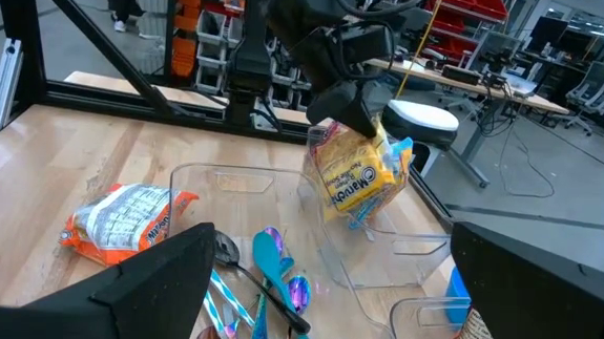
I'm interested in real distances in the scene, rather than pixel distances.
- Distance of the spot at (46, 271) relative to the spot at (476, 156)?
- Around 3653 mm
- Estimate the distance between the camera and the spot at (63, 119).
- Around 595 mm
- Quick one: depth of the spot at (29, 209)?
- Around 408 mm
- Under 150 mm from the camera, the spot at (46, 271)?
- No
